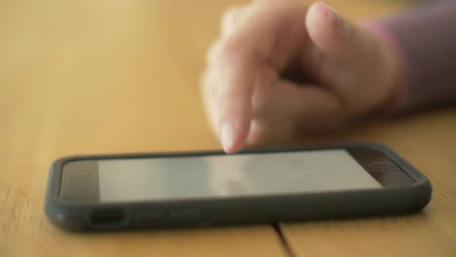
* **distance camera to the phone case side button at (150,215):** 0.307 m
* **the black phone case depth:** 0.310 m
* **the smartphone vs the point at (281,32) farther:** the point at (281,32)
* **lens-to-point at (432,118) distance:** 0.451 m
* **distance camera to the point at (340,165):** 0.351 m
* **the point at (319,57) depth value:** 0.422 m
